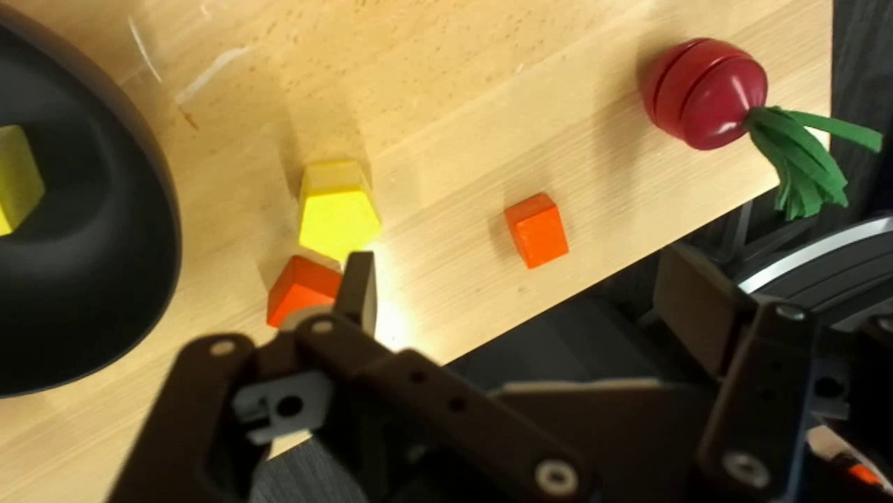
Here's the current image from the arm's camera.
Scanning upward from the bottom edge of the image, which of the beetroot or the red block @ (303,289) do you hit last?
(1) the red block (2) the beetroot
2
If the robot visits the red block @ (303,289) first and then the beetroot, which way does it travel between them, right or left?
(1) right (2) left
1
As a shutter curtain closes across the frame starting from the left, which is hidden last, the yellow hexagonal block @ (338,213) or the beetroot?
(1) the yellow hexagonal block (2) the beetroot
2
If this photo were printed on thin paper and held up to a light, would the orange block @ (537,230) look to the right or left of the yellow hexagonal block @ (338,213) when seen from the back?
(1) left (2) right
1
Is the right half of the image free of the red block @ (303,289)?
(1) no (2) yes
2
